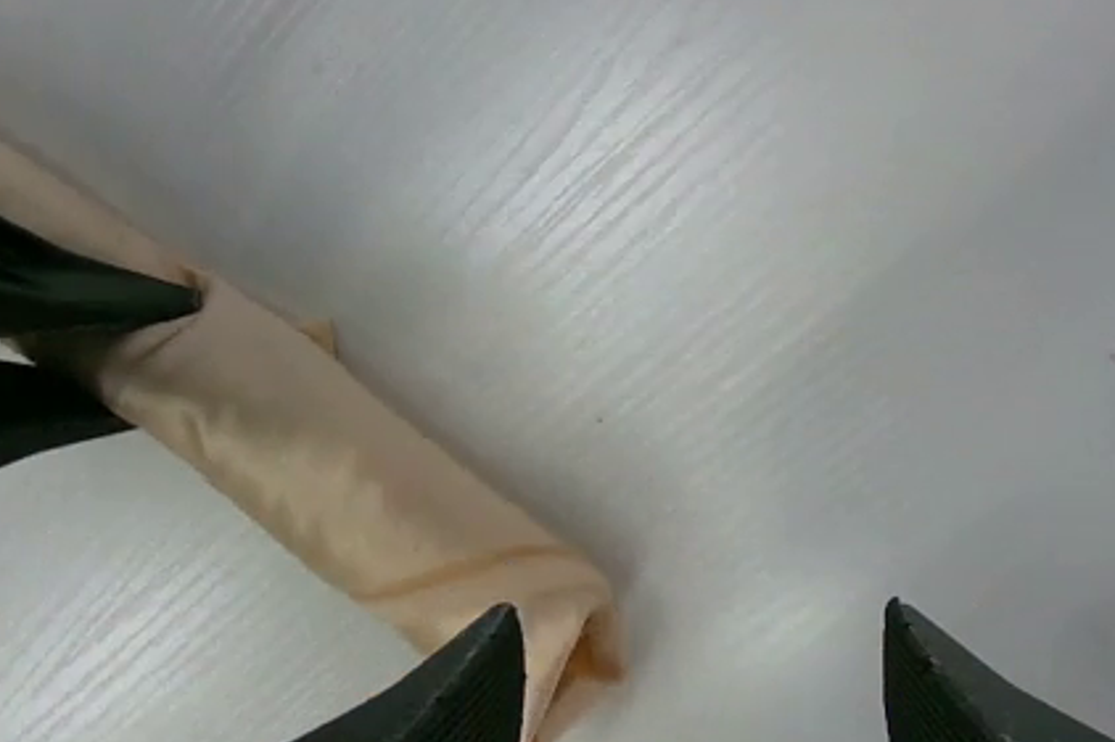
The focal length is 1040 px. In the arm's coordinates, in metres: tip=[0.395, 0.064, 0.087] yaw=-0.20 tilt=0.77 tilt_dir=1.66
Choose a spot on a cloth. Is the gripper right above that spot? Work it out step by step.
Cloth: at (252, 400)
Spot straight below the gripper: (799, 530)
Gap right in the picture ≈ -0.128 m
Gap up in the picture ≈ 0.027 m
Picture right, in the arm's axes = (cos(yaw), sin(yaw)) = (cos(-0.20), sin(-0.20)) = (0.980, -0.199)
Picture up, in the arm's axes = (-sin(yaw), cos(yaw)) = (0.199, 0.980)
Move = gap right · picture right + gap up · picture up = -0.128 · (0.980, -0.199) + 0.027 · (0.199, 0.980) = (-0.120, 0.052) m
Target = tip + move = (0.395, 0.064) + (-0.120, 0.052) = (0.275, 0.116) m
Length of the move = √((-0.120)² + 0.052²) = 0.131 m
Lined up (within 0.02 m)? 0.131 ≥ 0.02, so no
